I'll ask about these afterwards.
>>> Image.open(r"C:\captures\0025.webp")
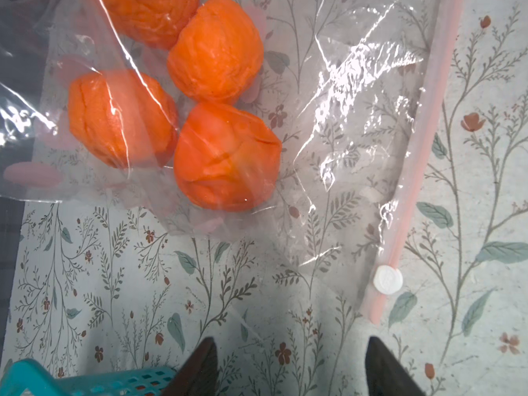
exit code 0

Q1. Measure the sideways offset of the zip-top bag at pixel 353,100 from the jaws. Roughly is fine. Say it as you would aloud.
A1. right by two inches

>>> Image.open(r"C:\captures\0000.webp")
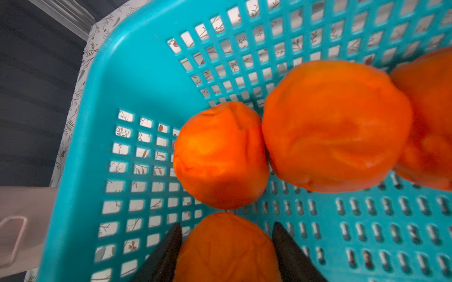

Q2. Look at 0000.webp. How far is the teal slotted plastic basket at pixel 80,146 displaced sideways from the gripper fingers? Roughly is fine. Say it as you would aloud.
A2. left by three inches

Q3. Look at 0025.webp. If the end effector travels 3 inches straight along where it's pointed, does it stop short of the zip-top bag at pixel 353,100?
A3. yes

